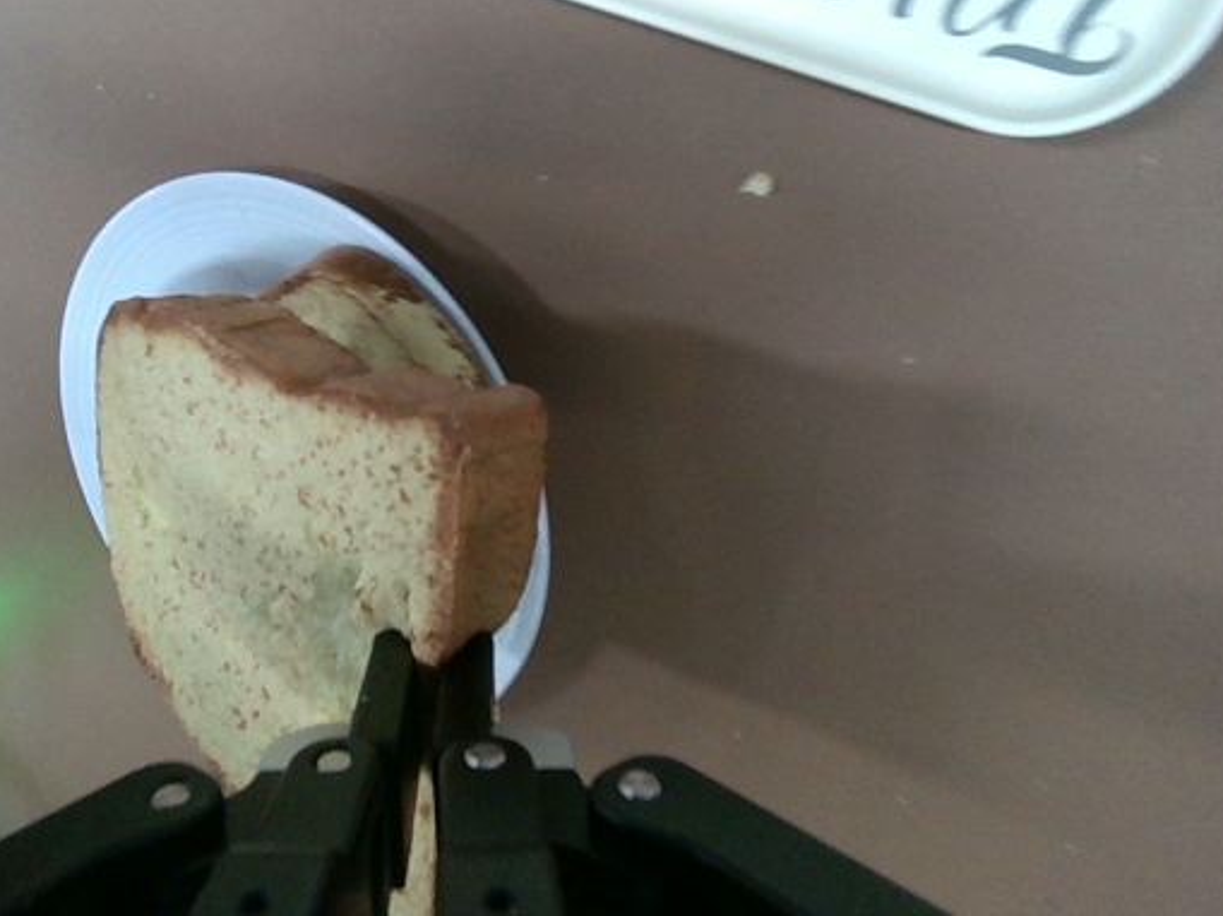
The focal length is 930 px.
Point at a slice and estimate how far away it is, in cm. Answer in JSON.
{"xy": [311, 508], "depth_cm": 17.2}
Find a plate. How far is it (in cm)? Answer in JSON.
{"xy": [145, 256], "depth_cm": 33.3}
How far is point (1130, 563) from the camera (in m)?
0.239
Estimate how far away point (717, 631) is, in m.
0.302
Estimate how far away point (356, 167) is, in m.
0.317
